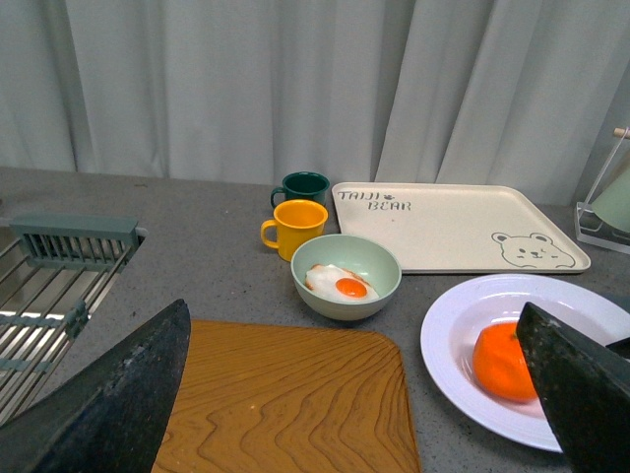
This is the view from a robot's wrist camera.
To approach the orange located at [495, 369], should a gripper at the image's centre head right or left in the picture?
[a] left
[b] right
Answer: [b]
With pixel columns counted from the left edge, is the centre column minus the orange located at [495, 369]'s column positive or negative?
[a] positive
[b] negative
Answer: [b]
